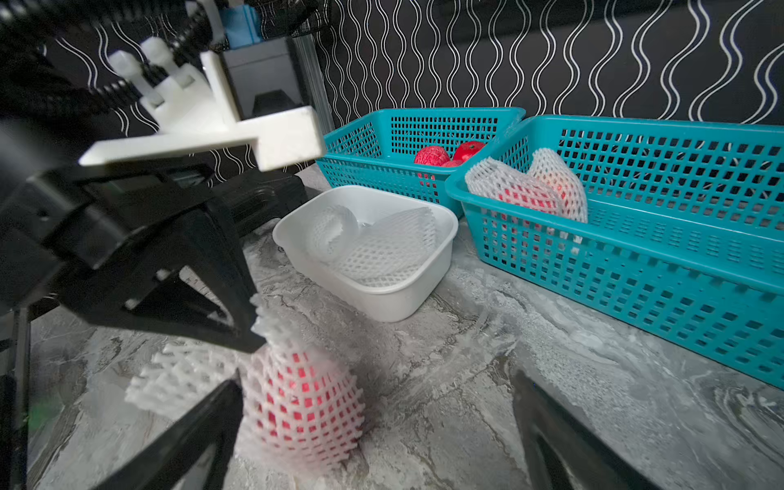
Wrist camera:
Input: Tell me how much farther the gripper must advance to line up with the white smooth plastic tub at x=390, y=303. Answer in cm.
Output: 16.1 cm.
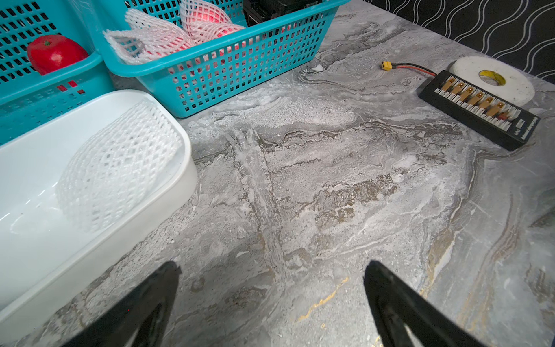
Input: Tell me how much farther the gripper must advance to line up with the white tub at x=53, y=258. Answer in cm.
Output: 8.0 cm.
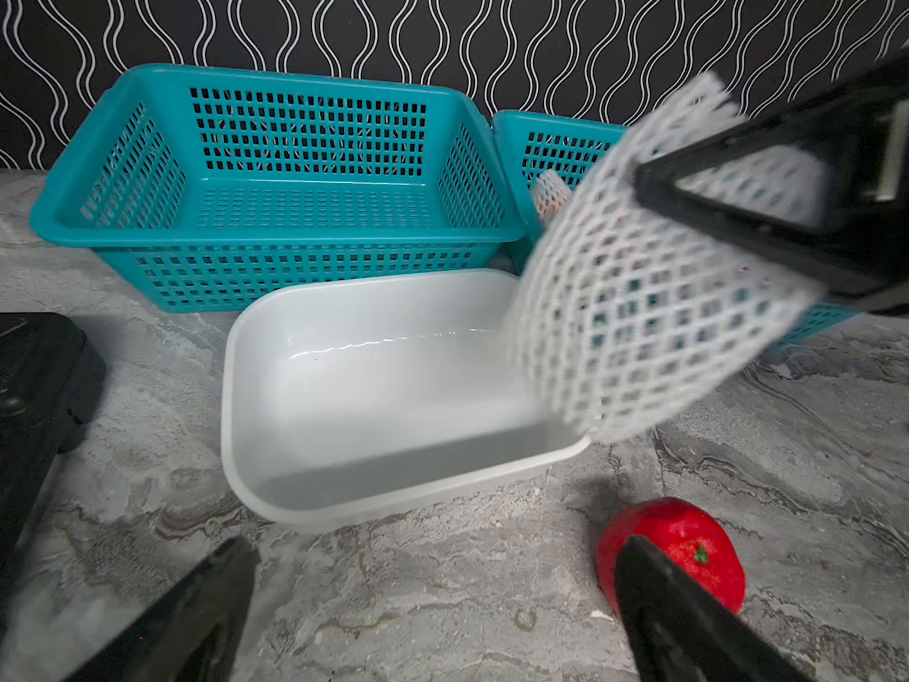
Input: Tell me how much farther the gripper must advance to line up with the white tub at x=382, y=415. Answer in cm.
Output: 19.4 cm.
